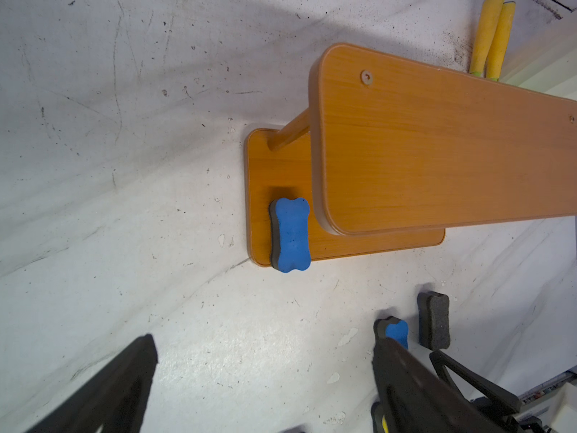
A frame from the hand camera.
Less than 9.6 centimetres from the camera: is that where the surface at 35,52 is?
No

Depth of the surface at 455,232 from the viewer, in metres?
Close to 0.399 metres.

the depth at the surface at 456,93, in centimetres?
Around 16.7 centimetres.

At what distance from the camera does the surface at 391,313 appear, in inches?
13.4 inches, roughly.

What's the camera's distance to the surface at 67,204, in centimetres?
Maybe 18.8 centimetres.

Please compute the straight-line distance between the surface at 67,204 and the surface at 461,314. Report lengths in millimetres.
roughly 522 millimetres

